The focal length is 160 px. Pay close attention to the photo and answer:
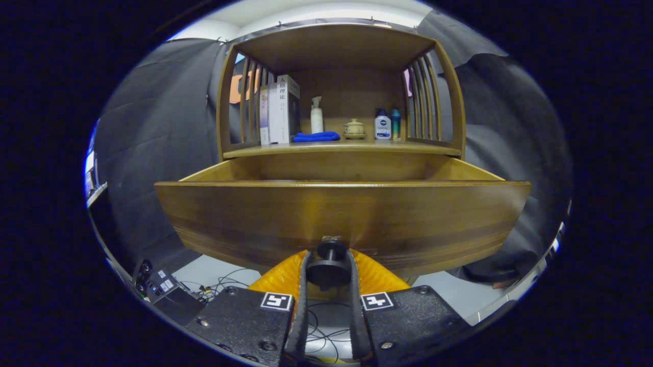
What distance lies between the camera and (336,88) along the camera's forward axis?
54.8cm

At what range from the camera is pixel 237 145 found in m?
0.381

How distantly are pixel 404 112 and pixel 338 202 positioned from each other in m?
0.619

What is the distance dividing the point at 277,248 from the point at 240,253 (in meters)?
0.055

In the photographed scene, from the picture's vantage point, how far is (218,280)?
59.6cm

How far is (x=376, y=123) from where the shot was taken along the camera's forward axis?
56.2 cm

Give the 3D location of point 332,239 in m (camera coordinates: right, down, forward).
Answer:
(0.001, 0.057, 0.145)

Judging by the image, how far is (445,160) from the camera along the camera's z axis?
0.981ft

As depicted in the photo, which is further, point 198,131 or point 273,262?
point 198,131

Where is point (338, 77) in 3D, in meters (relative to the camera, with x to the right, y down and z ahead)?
(0.032, -0.510, 0.526)

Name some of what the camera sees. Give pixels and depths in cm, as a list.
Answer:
- white blue-capped bottle (382, 124): 55.4 cm
- bright blue cloth (316, 136): 48.7 cm
- countertop (341, 148): 29.8 cm
- drawer (341, 214): 14.0 cm
- cream pot (353, 128): 53.3 cm

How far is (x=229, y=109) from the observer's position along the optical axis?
90.6 centimetres

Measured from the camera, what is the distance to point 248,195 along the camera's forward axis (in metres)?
0.136

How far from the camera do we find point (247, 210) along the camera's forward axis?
14.1cm

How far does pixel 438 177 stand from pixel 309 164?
0.315 meters

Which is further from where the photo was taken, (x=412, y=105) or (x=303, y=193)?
(x=412, y=105)

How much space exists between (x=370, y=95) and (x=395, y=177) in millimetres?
420

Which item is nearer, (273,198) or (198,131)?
(273,198)
